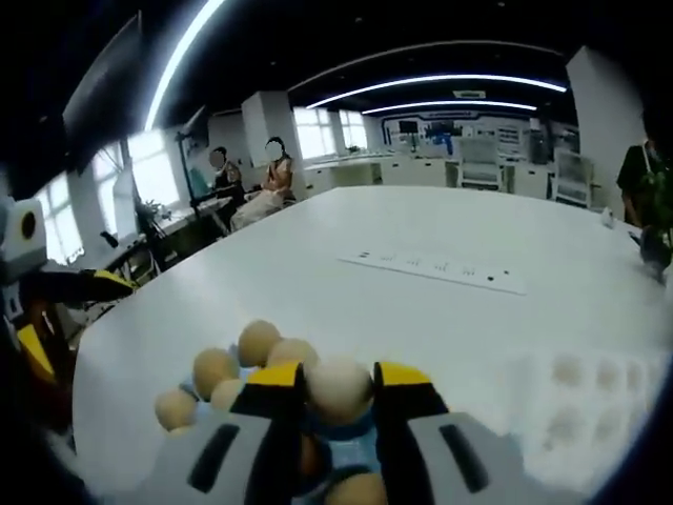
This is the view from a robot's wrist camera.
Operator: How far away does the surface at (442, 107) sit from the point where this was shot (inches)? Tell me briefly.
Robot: The estimated depth of the surface at (442, 107) from the camera is 202.7 inches.
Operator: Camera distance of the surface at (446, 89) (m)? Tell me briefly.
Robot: Relative to the camera, the surface at (446, 89) sits at a depth of 4.076 meters.
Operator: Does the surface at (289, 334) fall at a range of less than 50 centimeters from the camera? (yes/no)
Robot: Yes
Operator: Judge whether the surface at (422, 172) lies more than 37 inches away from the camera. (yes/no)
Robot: Yes
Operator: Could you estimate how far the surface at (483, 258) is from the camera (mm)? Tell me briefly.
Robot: Along the camera's viewing axis, the surface at (483, 258) is 291 millimeters out.
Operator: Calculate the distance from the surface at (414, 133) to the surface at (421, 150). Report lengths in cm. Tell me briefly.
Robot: The Euclidean distance from the surface at (414, 133) to the surface at (421, 150) measures 302.4 centimeters.
